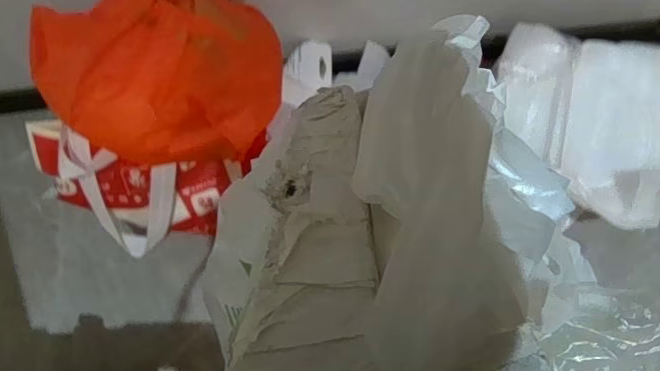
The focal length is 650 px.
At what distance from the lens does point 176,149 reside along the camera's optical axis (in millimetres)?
596

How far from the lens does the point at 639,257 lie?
0.811 metres

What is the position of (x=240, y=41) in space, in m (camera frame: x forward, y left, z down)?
(0.621, 0.088, -0.140)

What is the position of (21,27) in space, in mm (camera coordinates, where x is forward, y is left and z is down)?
(737, 364, -186)

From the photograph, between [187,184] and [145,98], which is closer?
[145,98]

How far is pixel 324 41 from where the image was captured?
836mm

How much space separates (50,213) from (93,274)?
0.350ft

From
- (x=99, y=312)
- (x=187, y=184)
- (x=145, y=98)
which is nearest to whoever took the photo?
(x=145, y=98)

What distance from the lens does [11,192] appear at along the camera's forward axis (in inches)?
33.35

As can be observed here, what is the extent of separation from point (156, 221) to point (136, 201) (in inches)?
1.18

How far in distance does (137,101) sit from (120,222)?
0.166 meters

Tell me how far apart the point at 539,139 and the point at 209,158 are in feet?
1.211

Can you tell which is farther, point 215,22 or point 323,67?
point 323,67

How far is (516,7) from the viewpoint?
2.668ft

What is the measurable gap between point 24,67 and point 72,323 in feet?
1.088

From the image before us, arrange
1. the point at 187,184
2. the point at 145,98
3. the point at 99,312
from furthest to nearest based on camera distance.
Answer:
1. the point at 99,312
2. the point at 187,184
3. the point at 145,98

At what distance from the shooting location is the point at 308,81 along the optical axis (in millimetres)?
803

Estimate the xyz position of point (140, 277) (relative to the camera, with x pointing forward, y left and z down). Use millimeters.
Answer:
(804, 236, 114)

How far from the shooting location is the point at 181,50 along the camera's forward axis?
0.588 metres

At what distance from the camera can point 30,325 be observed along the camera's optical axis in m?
0.782

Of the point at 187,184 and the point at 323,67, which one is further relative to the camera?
the point at 323,67

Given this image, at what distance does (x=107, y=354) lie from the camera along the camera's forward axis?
0.771 m

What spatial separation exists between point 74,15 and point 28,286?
38.0 centimetres
